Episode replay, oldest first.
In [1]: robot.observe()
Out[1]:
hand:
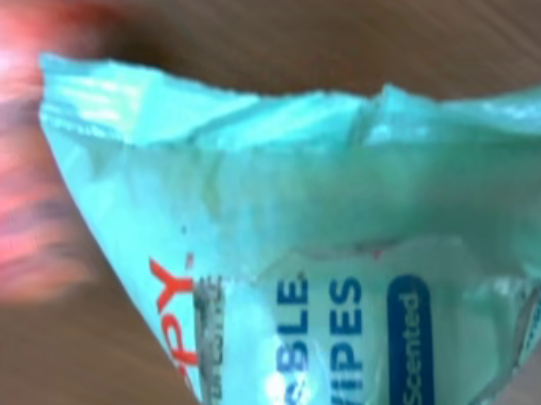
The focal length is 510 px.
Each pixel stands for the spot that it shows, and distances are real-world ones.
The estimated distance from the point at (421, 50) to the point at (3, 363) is 13.4cm.
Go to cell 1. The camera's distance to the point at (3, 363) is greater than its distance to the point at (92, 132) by 3.4cm.
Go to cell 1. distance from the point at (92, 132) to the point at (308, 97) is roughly 4.6cm
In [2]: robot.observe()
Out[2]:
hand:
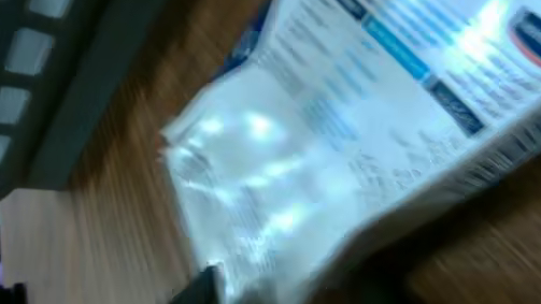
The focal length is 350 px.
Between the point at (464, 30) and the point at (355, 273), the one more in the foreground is the point at (464, 30).
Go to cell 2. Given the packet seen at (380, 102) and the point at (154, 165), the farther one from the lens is the point at (154, 165).
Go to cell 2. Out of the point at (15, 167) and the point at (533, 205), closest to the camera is the point at (533, 205).
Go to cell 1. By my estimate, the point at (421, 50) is 10.4cm from the camera.
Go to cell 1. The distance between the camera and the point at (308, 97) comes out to 10.8cm.
